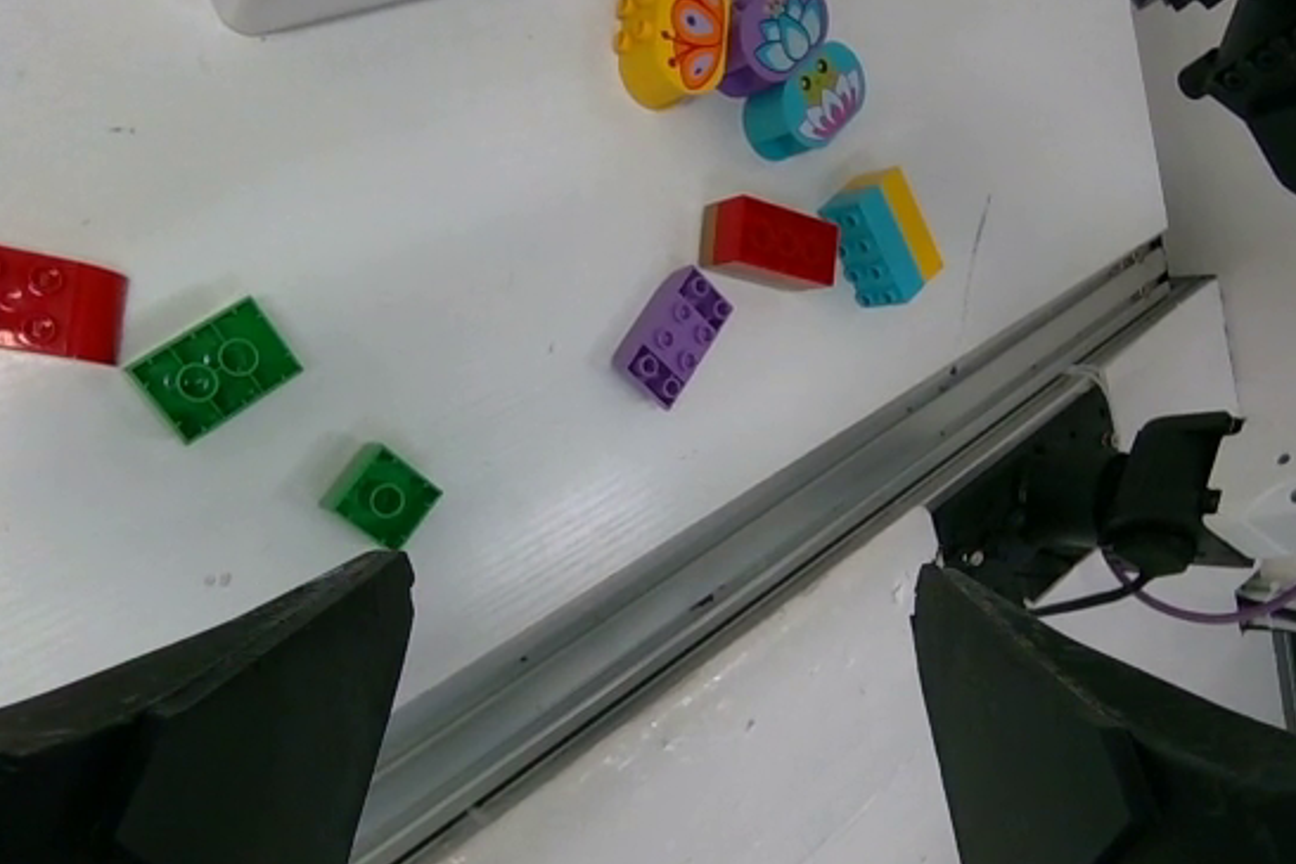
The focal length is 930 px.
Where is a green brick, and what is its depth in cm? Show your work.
Pixel: (233, 360)
Edges: (157, 406), (273, 332)
Span in the image = sqrt((273 - 157)**2 + (406 - 332)**2) = 138 px
Physical span ~ 4.5 cm
Distance = focal length * physical span / span in the image = 930 * 4.5 / 138 = 30.3 cm
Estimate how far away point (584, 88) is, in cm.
41.9
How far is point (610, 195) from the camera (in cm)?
43.0
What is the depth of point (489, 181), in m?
0.395
